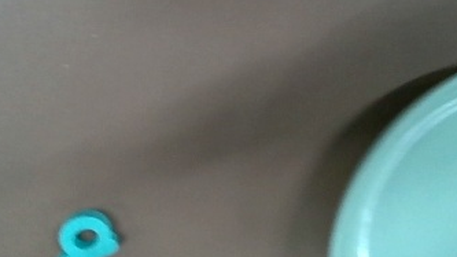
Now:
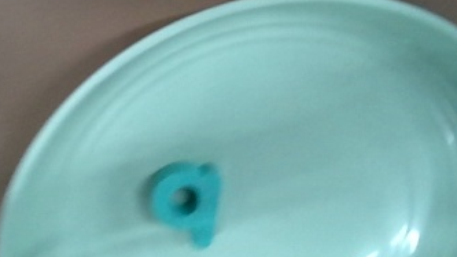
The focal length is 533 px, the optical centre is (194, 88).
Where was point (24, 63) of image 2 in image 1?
[321, 123]
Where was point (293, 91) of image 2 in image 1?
out of view
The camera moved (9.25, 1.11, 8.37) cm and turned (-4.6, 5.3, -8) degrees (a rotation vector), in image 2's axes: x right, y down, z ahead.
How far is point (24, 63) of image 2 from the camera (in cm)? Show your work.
In image 1: (321, 123)
Lens distortion: small
Corrected for the turn = (321, 123) rotated by (4.6, -5.3, 8) degrees = (267, 94)
Shift in x = 267 - 24 = 243 px
Pixels from centre = 267 - 194 = 73 px
Depth = (focal length × move right - pixels from centre × move ahead) / shift = (533 × 9.25 - 73 × 8.37) / 243 = (4930.25 - 611.01) / 243 = 4319.24 / 243 = 17.8 cm
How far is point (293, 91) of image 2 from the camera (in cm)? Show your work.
In image 1: out of view, so can't triangulate
Depth by eye ≈ 18.8 cm
